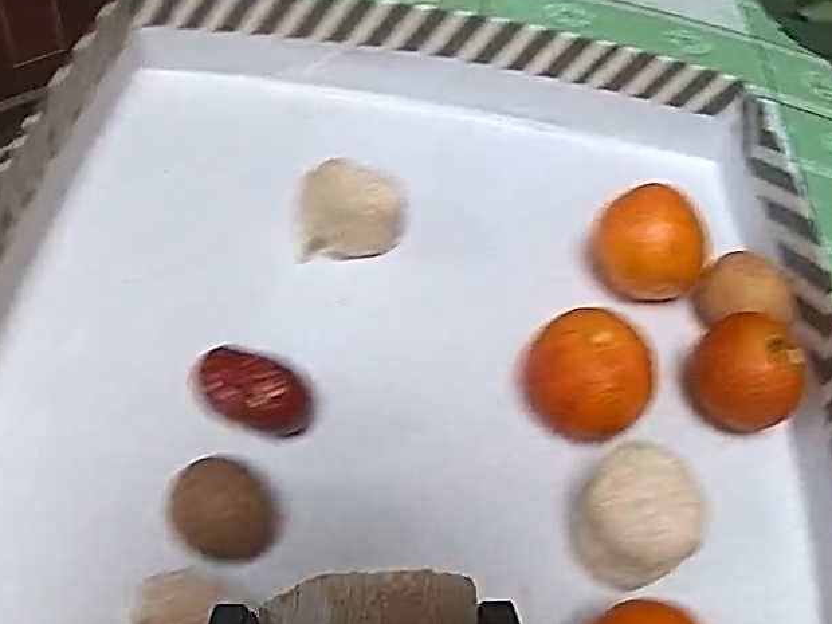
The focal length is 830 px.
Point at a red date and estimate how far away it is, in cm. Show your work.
Location: (254, 391)
Endpoints: (195, 371), (312, 410)
Span in the image = sqrt((312 - 195)**2 + (410 - 371)**2) = 123 px
Actual span ~ 2.8 cm
Depth = focal length * actual span / span in the image = 830 * 2.8 / 123 = 18.9 cm
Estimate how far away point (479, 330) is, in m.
0.221
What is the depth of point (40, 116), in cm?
20.4
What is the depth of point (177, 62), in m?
0.271
